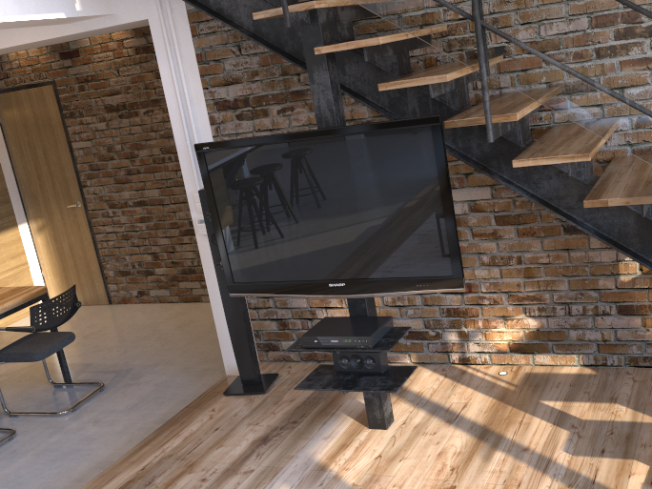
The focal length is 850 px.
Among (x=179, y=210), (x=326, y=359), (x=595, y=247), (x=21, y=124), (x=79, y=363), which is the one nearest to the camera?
(x=595, y=247)

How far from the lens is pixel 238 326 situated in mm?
4861

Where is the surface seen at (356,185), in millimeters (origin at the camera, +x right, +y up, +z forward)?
(130, 254, 3663)

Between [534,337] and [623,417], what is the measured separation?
2.61ft

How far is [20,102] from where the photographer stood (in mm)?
7918

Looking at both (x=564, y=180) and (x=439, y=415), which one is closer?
(x=564, y=180)

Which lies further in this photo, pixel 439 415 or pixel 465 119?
pixel 439 415

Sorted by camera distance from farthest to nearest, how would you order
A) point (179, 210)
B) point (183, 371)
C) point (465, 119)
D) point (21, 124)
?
point (21, 124) > point (179, 210) > point (183, 371) > point (465, 119)

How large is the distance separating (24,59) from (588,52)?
6023mm

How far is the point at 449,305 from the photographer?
4.69 m

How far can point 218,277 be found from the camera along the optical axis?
4810 millimetres

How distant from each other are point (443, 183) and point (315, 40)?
857 mm

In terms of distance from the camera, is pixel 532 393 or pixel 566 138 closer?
pixel 566 138

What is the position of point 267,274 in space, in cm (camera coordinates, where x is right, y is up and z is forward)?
(-28, -14, 401)

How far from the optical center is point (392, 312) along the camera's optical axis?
15.9ft

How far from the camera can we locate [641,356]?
14.1 feet

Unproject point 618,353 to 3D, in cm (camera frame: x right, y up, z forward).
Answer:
(152, -57, 435)

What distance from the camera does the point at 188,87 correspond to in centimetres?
503

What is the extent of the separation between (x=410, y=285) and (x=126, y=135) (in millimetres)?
4521

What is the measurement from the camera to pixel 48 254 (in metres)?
8.34

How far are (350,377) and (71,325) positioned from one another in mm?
4460

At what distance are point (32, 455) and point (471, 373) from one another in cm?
266

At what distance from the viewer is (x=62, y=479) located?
4675mm
